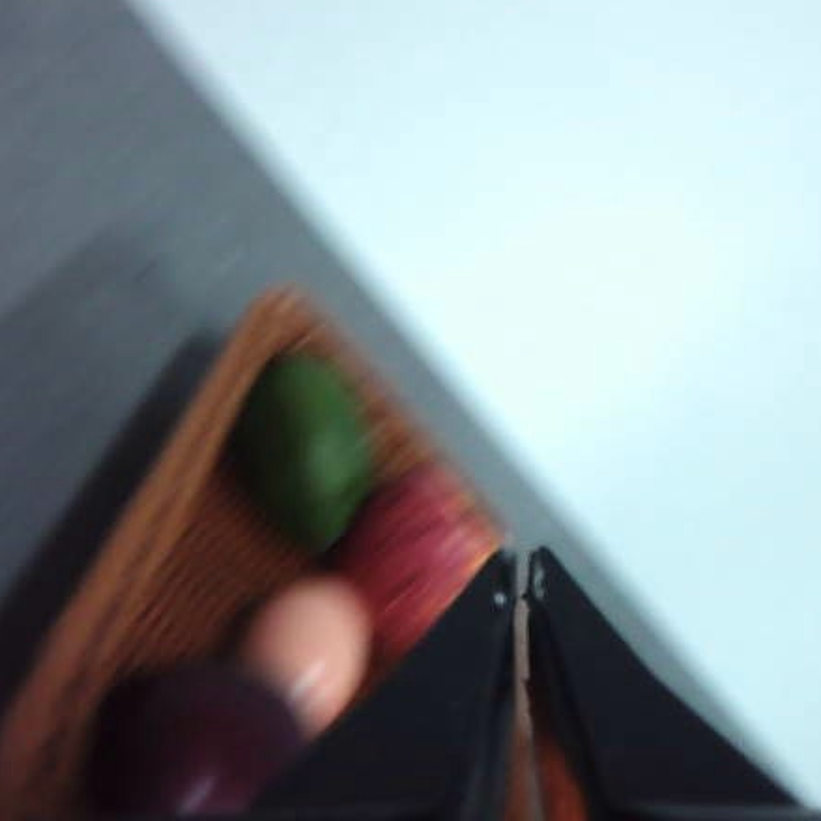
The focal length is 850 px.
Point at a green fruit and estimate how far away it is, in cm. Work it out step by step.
Pixel: (303, 453)
Endpoints: (256, 498), (354, 400)
Size in the image = √((354 - 256)² + (498 - 400)²) = 139 px
Real size ≈ 5.8 cm
Distance from the camera = focal length × real size / size in the image = 850 × 5.8 / 139 = 35.5 cm
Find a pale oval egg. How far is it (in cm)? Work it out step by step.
Pixel: (309, 642)
Endpoints: (271, 601), (355, 691)
Size in the image = √((355 - 271)² + (691 - 601)²) = 123 px
Real size ≈ 4.3 cm
Distance from the camera = focal length × real size / size in the image = 850 × 4.3 / 123 = 29.7 cm
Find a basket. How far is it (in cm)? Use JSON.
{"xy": [152, 561], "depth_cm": 21.6}
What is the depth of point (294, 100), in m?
0.679
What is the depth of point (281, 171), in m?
0.677
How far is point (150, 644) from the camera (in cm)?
27.5
